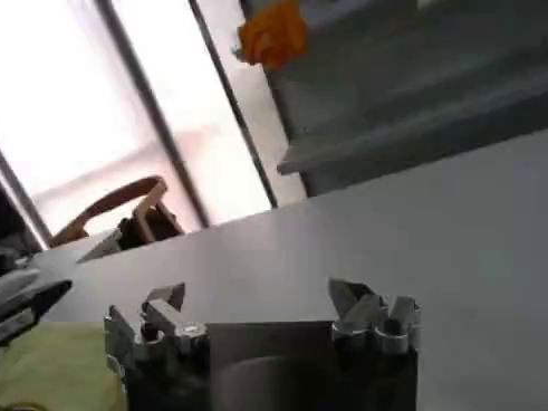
The shirt at column 45, row 370 sits 425 mm from the camera.
The spot at column 229, row 294 sits 429 mm from the camera.
The spot at column 391, row 204 sits 482 mm from the camera.
The spot at column 492, row 363 sits 232 mm from the camera.
The spot at column 452, row 211 sits 411 mm from the camera.
The spot at column 468, row 273 sits 314 mm from the camera.
